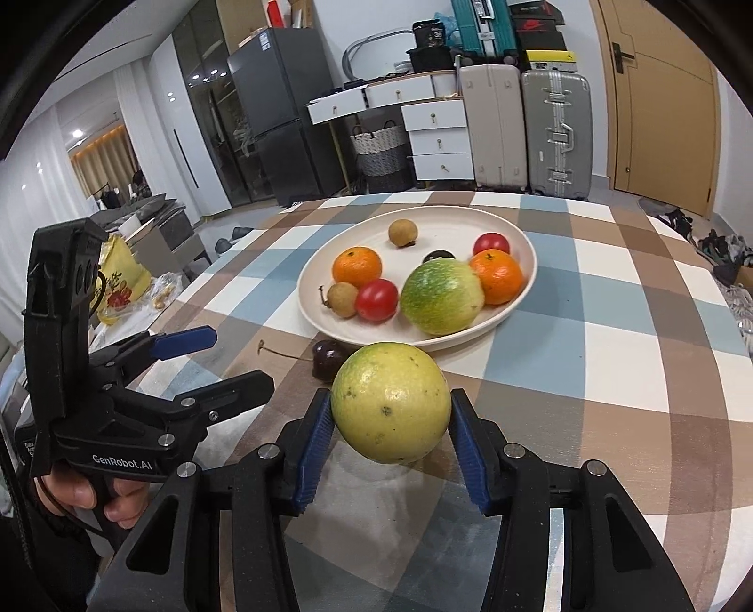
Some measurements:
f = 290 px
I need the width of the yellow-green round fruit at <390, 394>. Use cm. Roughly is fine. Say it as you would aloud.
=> Five centimetres
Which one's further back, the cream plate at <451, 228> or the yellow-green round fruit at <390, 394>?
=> The cream plate
